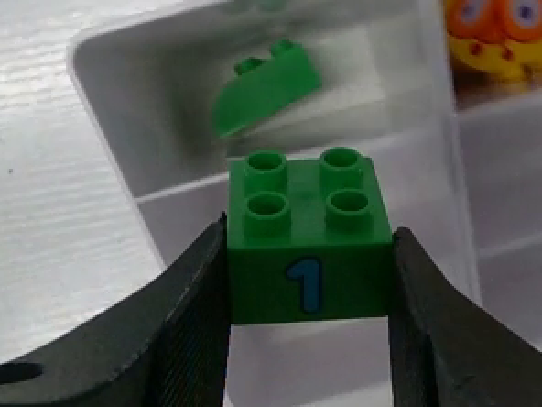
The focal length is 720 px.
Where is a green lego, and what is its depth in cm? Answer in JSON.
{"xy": [310, 233], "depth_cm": 13.9}
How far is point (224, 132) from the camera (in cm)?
29.1
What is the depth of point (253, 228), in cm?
13.8
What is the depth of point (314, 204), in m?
0.151
